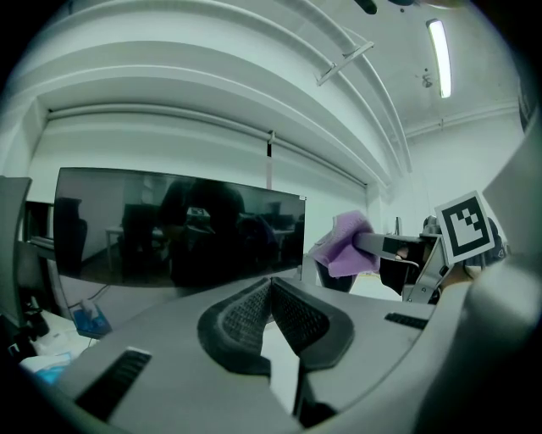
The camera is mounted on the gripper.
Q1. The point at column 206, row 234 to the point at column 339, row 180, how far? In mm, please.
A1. About 1495mm apart.

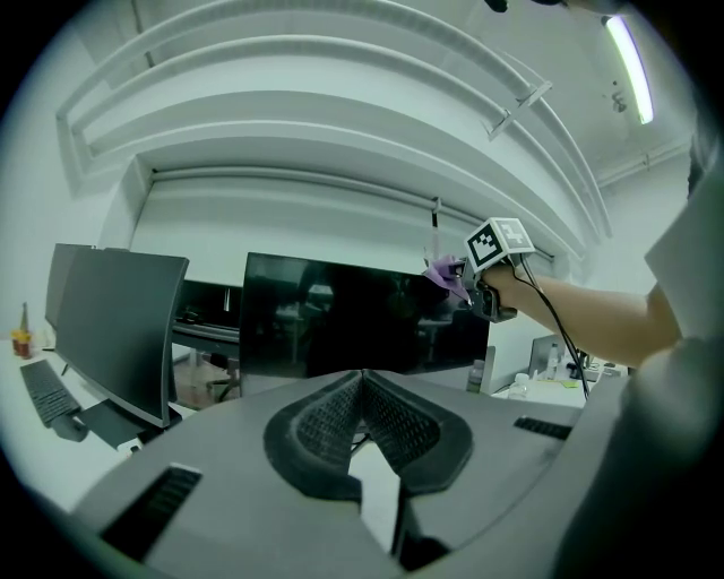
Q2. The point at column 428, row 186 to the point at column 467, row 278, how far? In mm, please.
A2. About 798mm apart.

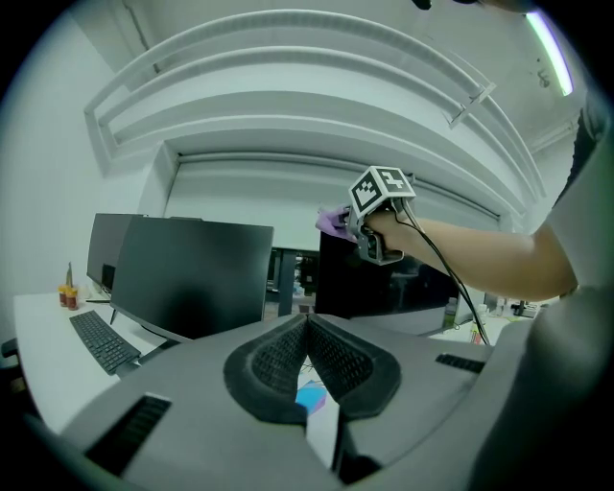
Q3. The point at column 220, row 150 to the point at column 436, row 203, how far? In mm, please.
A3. About 1730mm apart.

